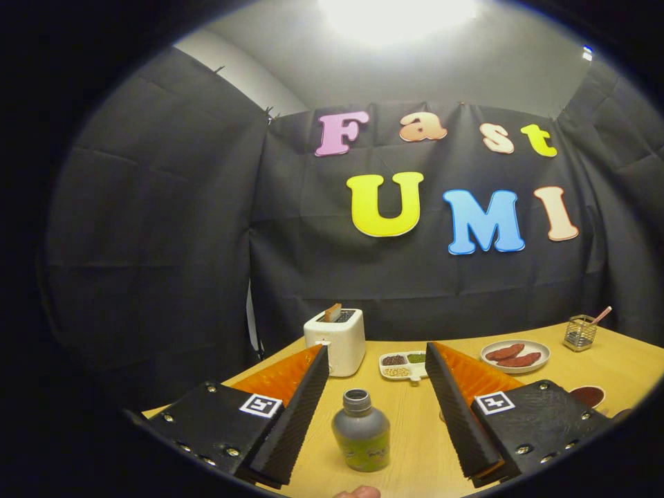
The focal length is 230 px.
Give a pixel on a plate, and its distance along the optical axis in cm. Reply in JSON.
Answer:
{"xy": [514, 355], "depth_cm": 36.7}

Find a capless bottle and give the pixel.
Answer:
(360, 438)

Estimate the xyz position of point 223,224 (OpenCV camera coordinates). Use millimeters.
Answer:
(-458, -118, 863)

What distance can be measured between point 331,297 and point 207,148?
0.906 metres

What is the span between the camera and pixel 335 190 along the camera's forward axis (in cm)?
92.1

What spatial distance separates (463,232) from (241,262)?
90.2cm

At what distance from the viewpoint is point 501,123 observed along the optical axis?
2.473 ft

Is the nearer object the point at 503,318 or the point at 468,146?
the point at 503,318

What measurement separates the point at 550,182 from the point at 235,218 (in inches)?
56.69

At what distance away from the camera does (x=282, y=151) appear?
1034 millimetres

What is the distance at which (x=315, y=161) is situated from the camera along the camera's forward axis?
983mm

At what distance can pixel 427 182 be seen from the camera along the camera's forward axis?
0.820 metres

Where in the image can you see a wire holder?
[579, 332]

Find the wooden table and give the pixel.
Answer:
[626,366]

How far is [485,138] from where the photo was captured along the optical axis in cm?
77.7

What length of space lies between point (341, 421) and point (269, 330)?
835 millimetres

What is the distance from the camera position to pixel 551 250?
593 mm

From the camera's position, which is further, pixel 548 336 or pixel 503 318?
pixel 503 318

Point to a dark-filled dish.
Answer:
(588, 395)

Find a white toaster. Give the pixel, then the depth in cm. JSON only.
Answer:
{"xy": [336, 339], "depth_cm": 45.1}

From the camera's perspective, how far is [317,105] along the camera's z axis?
2.046 m

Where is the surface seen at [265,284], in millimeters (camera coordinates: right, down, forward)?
(-286, 168, 928)

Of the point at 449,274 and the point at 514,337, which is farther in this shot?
the point at 449,274
